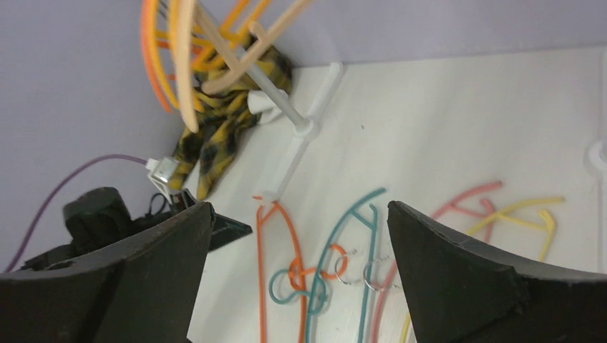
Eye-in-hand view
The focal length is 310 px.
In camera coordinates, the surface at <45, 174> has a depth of 679 mm.
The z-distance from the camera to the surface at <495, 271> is 67 mm.
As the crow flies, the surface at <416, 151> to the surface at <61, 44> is 775 mm.
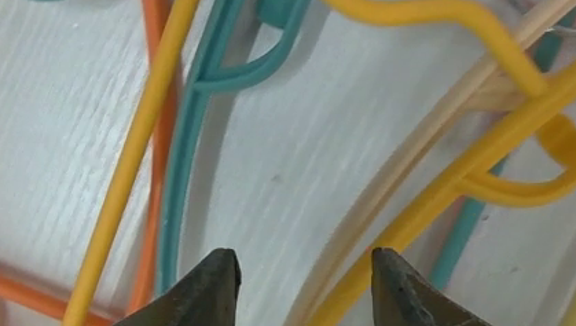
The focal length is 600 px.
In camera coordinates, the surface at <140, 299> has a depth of 206 mm.
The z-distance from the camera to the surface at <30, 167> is 207 mm.
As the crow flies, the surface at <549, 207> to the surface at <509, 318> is 40 mm.
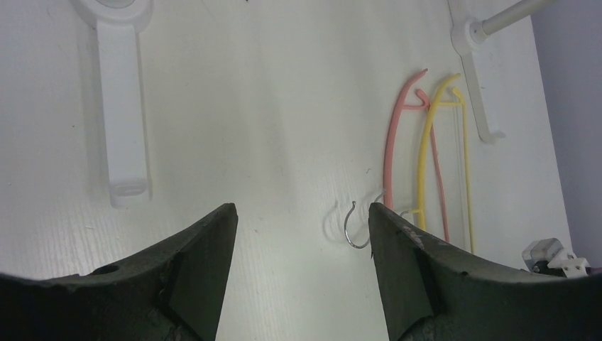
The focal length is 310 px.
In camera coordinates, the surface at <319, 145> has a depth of 369 mm.
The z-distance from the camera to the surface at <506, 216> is 537 mm.
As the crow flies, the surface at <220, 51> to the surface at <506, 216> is 534 mm.
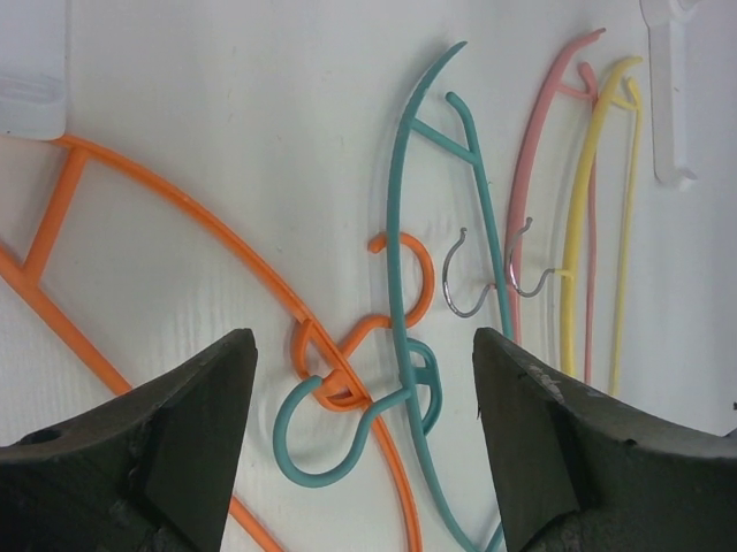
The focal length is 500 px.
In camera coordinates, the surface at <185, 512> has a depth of 92 mm.
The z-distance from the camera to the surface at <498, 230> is 357 mm.
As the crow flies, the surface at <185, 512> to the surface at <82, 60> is 193 mm.
